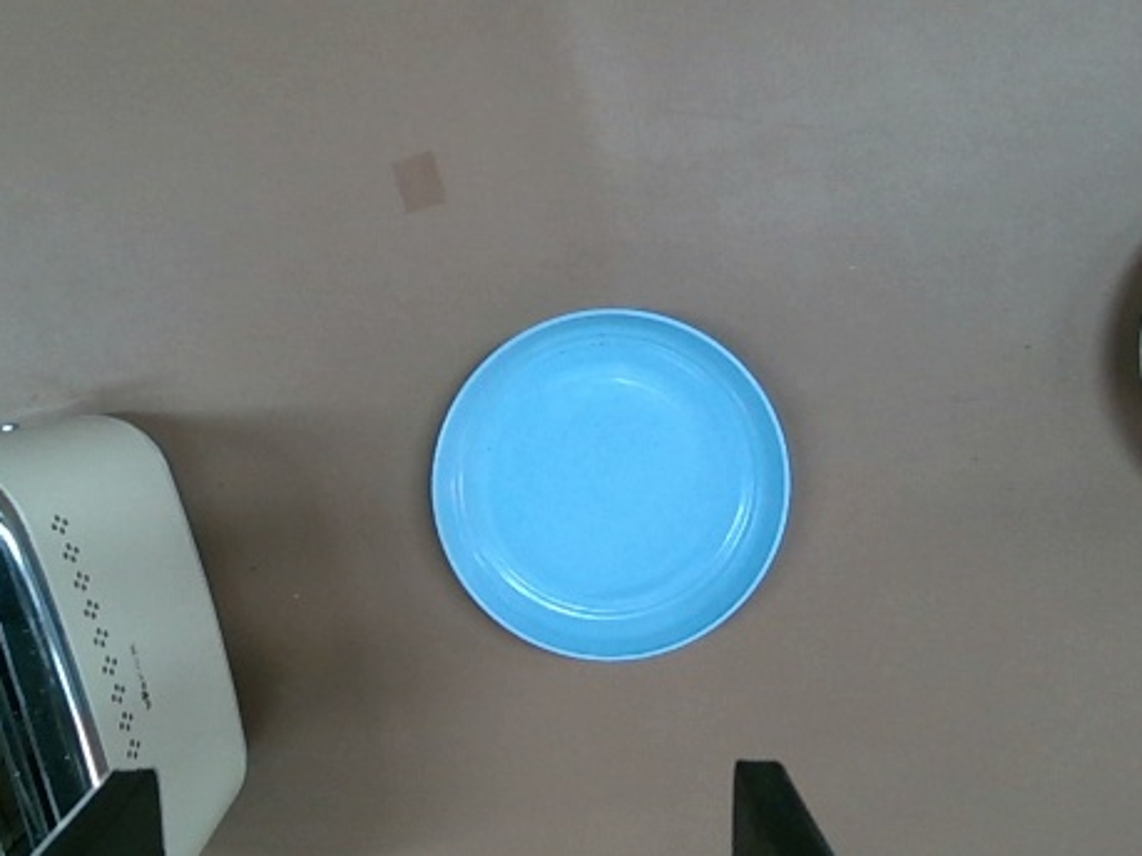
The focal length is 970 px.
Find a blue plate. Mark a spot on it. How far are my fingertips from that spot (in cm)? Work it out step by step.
Where the fingertips would meet: pixel (455, 785), depth ~ 16.4 cm
Blue plate: pixel (610, 483), depth ~ 55.0 cm
Forward = object depth - fingertip depth = 55.0 - 16.4 = 38.6 cm
Right of the fingertips ~ 6.4 cm
Down from the fingertips ~ -2.6 cm
Distance = sqrt(forward**2 + right**2 + down**2) = sqrt(38.6**2 + 6.4**2 + (-2.6)**2) = 39.2 cm
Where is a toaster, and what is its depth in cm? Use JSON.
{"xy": [6, 573], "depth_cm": 38.2}
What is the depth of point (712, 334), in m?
0.549
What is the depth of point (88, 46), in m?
0.534
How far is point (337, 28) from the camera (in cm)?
53.2
